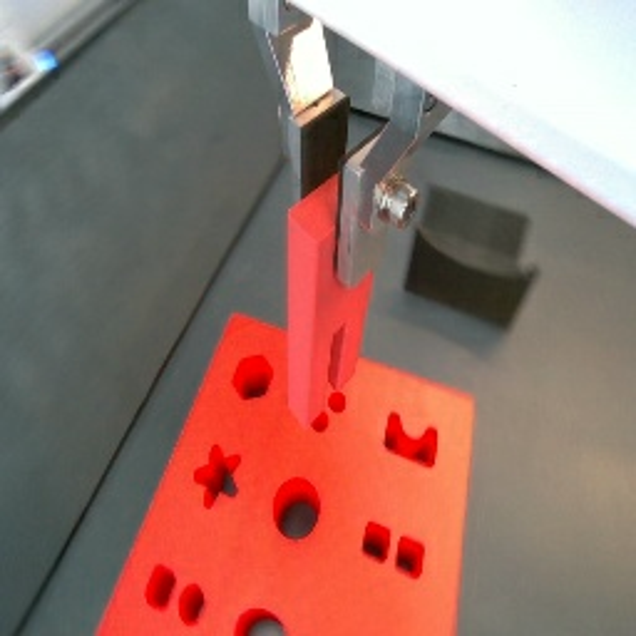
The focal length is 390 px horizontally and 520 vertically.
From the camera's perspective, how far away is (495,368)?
40.0 centimetres

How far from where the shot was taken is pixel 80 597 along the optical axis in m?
0.32

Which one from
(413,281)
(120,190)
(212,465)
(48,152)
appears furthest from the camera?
(413,281)

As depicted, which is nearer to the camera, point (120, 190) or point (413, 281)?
point (120, 190)

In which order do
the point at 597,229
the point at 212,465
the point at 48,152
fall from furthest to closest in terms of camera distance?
1. the point at 597,229
2. the point at 48,152
3. the point at 212,465

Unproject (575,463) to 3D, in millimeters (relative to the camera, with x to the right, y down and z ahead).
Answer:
(244, 99, 355)

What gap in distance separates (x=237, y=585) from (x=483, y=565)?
0.20 meters

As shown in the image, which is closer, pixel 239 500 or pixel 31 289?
pixel 239 500

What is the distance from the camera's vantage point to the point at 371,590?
271 millimetres

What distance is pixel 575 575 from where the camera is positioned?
1.034 ft

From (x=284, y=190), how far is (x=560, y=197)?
0.37 metres

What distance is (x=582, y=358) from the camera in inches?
15.85

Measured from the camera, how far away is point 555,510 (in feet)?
1.11

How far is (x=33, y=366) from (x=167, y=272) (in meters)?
0.14

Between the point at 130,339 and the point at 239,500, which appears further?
the point at 130,339

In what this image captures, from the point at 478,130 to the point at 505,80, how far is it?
21.66 inches

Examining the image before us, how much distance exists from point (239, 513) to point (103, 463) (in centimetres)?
15.2

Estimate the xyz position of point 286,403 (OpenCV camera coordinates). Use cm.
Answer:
(-2.0, 5.4, 33.6)

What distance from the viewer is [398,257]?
0.47 meters

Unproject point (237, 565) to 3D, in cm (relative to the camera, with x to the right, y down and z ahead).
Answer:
(-5.3, 13.3, 28.0)

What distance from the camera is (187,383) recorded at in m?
0.40

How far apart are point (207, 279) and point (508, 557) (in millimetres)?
364

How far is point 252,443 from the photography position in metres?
0.32
